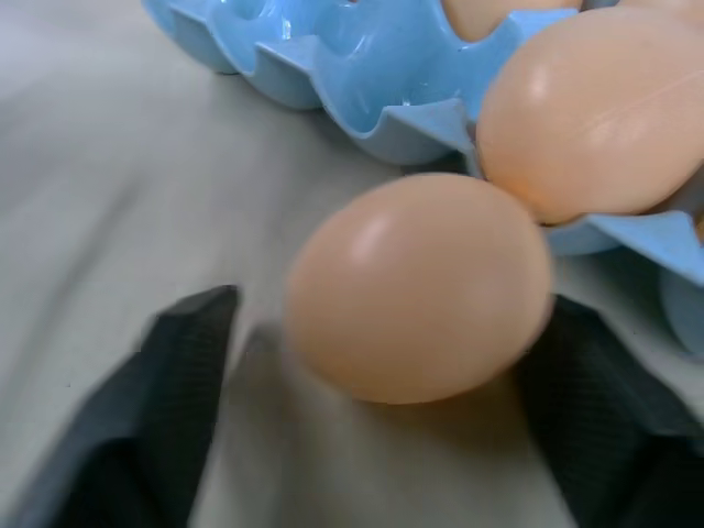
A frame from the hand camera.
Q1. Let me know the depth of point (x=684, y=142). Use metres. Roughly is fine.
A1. 0.08 m.

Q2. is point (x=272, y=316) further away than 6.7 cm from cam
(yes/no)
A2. Yes.

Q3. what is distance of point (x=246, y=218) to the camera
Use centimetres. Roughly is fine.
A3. 13 cm.

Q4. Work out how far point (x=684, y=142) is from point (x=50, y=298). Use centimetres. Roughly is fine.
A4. 15 cm.

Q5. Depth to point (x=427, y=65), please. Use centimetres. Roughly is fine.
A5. 13 cm.

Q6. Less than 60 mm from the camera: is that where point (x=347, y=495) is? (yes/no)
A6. No.

